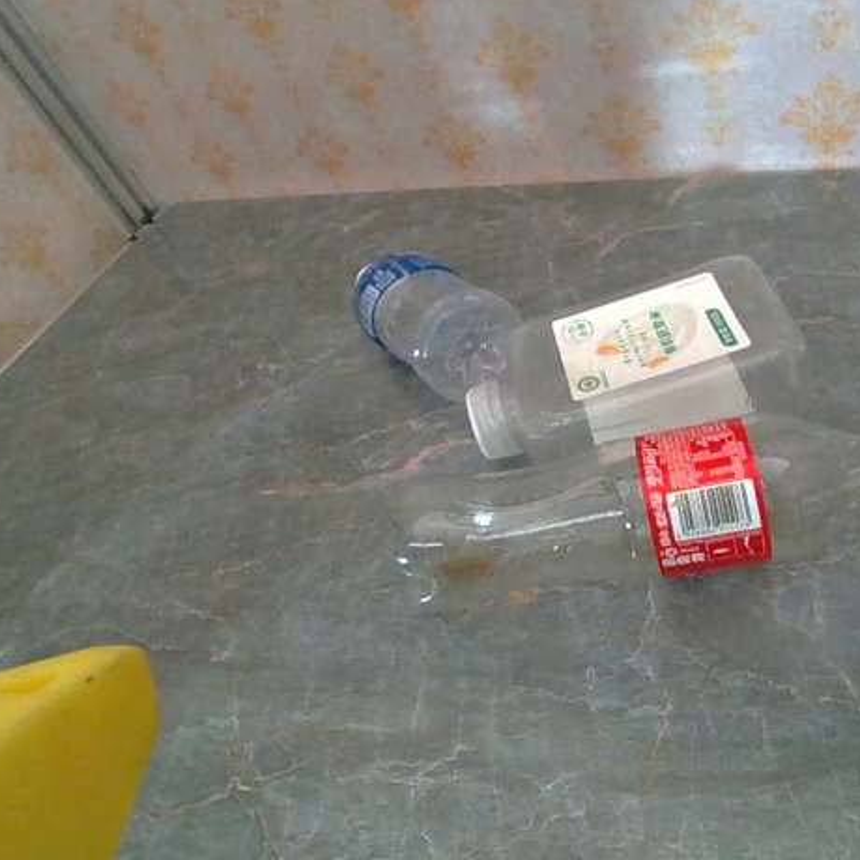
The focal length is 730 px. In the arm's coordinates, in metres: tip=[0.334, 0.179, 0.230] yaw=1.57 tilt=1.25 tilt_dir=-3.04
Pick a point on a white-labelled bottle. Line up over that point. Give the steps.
White-labelled bottle: at (651, 352)
Going straight down, the gripper lands: below the image
Offset right in the image: about 0.021 m
Offset up in the image: about 0.227 m
Image right, in the arm's axes = (cos(yaw), sin(yaw)) = (cos(1.57), sin(1.57)) = (0.001, 1.000)
Image up, in the arm's axes = (-sin(yaw), cos(yaw)) = (-1.000, 0.001)
Move = offset right * image right + offset up * image up = 0.021 * (0.001, 1.000) + 0.227 * (-1.000, 0.001) = (-0.227, 0.021) m
Target = tip + move = (0.334, 0.179) + (-0.227, 0.021) = (0.107, 0.200) m
Distance to move = sqrt((-0.227)^2 + 0.021^2) = 0.228 m
Lined up before the move (within 0.02 m)? 0.228 >= 0.02, so no
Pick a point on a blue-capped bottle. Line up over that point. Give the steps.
Blue-capped bottle: at (421, 315)
Going straight down, the gripper lands: below the image
Offset right in the image: about -0.095 m
Offset up in the image: about 0.274 m
Image right, in the arm's axes = (cos(yaw), sin(yaw)) = (cos(1.57), sin(1.57)) = (0.001, 1.000)
Image up, in the arm's axes = (-sin(yaw), cos(yaw)) = (-1.000, 0.001)
Move = offset right * image right + offset up * image up = -0.095 * (0.001, 1.000) + 0.274 * (-1.000, 0.001) = (-0.274, -0.095) m
Target = tip + move = (0.334, 0.179) + (-0.274, -0.095) = (0.060, 0.084) m
Distance to move = sqrt((-0.274)^2 + (-0.095)^2) = 0.290 m
Lined up before the move (within 0.02 m)? 0.290 >= 0.02, so no
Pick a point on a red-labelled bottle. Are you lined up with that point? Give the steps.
Red-labelled bottle: at (696, 503)
Going straight down, the gripper lands: below the image
Offset right in the image: about 0.027 m
Offset up in the image: about 0.133 m
Image right, in the arm's axes = (cos(yaw), sin(yaw)) = (cos(1.57), sin(1.57)) = (0.001, 1.000)
Image up, in the arm's axes = (-sin(yaw), cos(yaw)) = (-1.000, 0.001)
Move = offset right * image right + offset up * image up = 0.027 * (0.001, 1.000) + 0.133 * (-1.000, 0.001) = (-0.133, 0.027) m
Target = tip + move = (0.334, 0.179) + (-0.133, 0.027) = (0.201, 0.206) m
Distance to move = sqrt((-0.133)^2 + 0.027^2) = 0.136 m
Lined up (within 0.02 m)? 0.136 >= 0.02, so no
